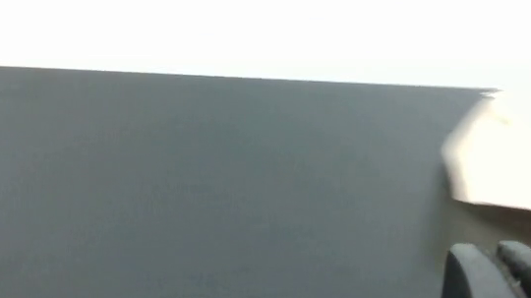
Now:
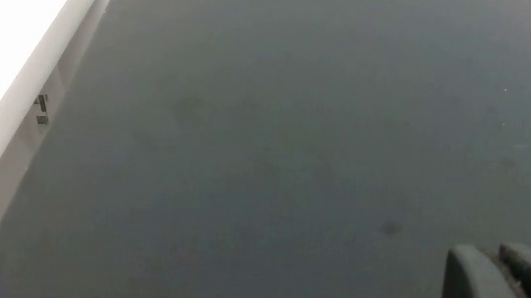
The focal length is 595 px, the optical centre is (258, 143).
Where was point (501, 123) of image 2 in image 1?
[262, 264]
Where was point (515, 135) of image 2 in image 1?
[273, 276]
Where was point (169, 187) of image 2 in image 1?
out of view
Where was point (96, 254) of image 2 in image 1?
out of view
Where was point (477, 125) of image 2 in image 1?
[240, 268]
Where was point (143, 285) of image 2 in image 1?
out of view
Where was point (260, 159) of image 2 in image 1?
out of view
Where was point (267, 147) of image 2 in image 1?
out of view
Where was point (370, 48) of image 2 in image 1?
[149, 183]
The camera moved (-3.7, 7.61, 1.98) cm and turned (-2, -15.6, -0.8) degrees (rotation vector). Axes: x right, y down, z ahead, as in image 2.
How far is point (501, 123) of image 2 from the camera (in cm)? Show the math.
Same point in image 1: (262, 264)
Lens distortion: small
With the camera's turn undone = (262, 264) rotated by (2, 15.6, 0.8) degrees = (426, 248)
Disparity in y = 248 - 123 = 125 px
Pixels from centre = 248 - 143 = 105 px
Depth = (focal length * move down - pixels from centre * move ahead) / disparity = (595 * 7.61 - 105 * 1.98) / 125 = (4527.95 - 207.9) / 125 = 4320.05 / 125 = 34.6 cm
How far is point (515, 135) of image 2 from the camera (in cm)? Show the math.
Same point in image 1: (273, 276)
Lens distortion: small
With the camera's turn undone = (273, 276) rotated by (2, 15.6, 0.8) degrees = (438, 261)
Disparity in y = 261 - 135 = 126 px
Pixels from centre = 261 - 143 = 118 px
Depth = (focal length * move down - pixels from centre * move ahead) / disparity = (595 * 7.61 - 118 * 1.98) / 126 = (4527.95 - 233.64) / 126 = 4294.31 / 126 = 34.1 cm
